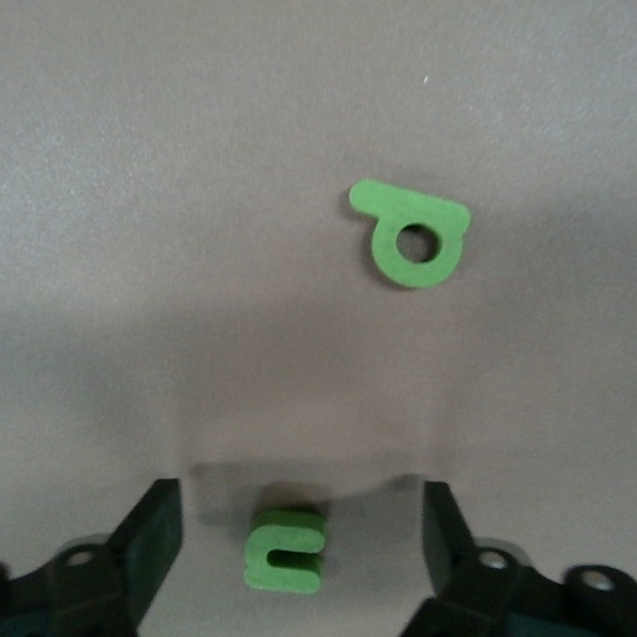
Does the small green c-shaped letter @ x=285, y=540 have a width larger than 1.1 centimetres? Return a boolean.
true
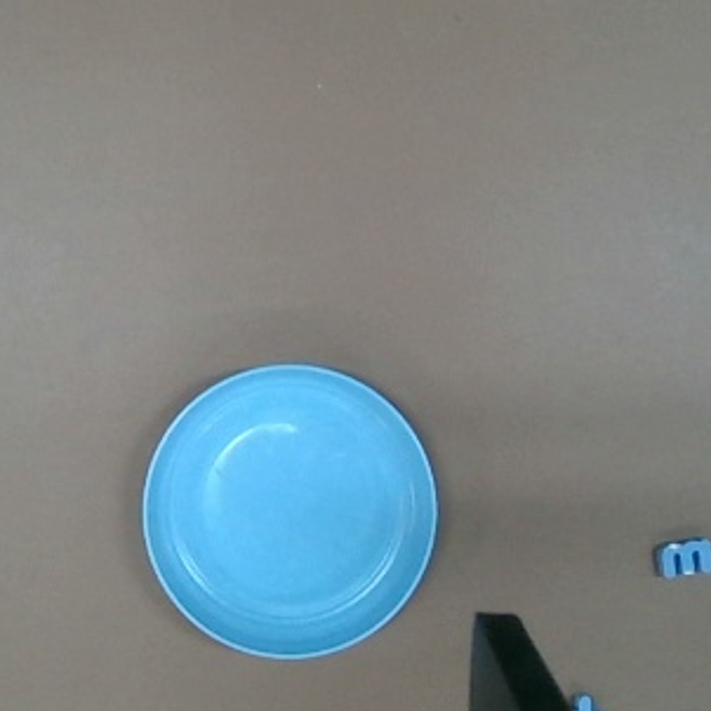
Does the blue plate have a width larger than 10 centimetres? Return a boolean.
true
